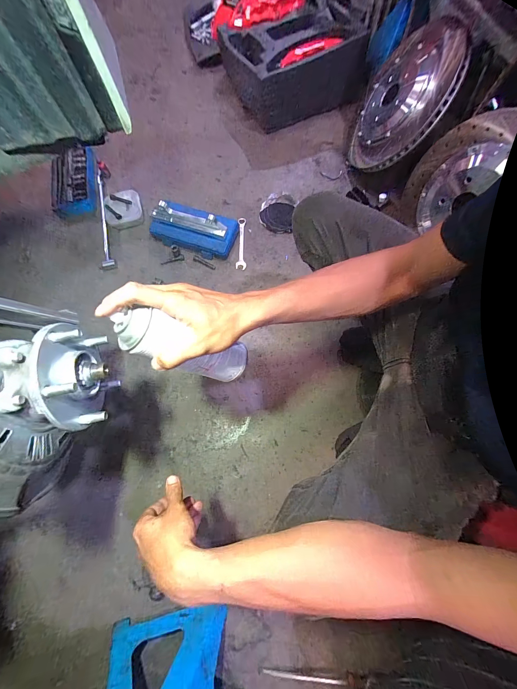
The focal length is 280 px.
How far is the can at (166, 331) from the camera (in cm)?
33.7
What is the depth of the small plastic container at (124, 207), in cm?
90.1
